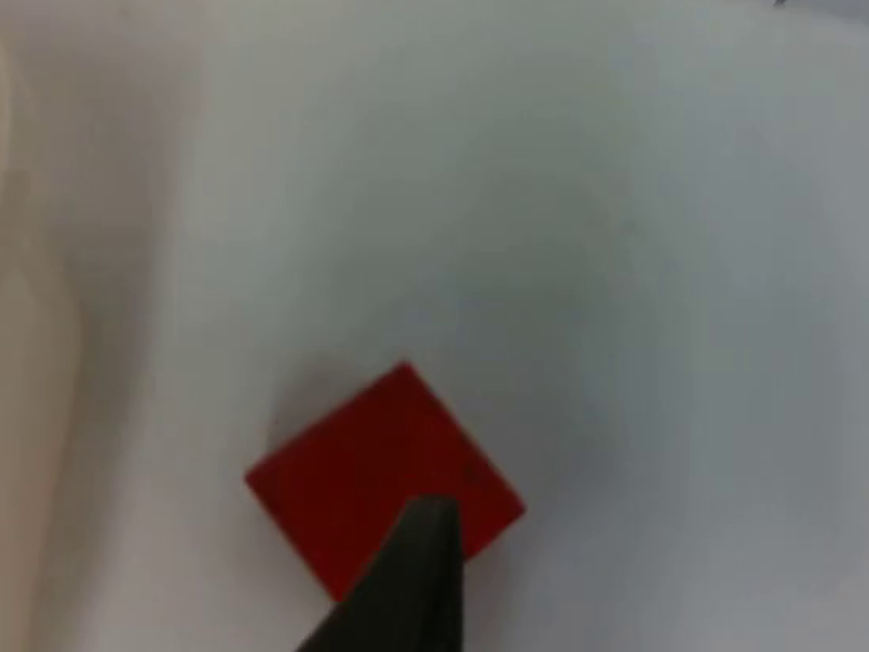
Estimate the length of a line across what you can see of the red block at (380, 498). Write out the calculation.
True size: about 4.9 cm
Edge pixels: (301, 557), (468, 433)
Apparent size = sqrt((468 - 301)^2 + (557 - 433)^2) = 208 px
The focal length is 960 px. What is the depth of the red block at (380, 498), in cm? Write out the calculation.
Depth = focal length * true size / apparent size = 960 * 4.9 / 208 = 22.6 cm
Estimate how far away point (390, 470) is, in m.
0.232
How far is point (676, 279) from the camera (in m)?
0.321
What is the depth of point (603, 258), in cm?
31.9
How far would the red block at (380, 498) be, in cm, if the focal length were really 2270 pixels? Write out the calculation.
Depth = focal length * true size / apparent size = 2270 * 4.9 / 208 = 53.5 cm
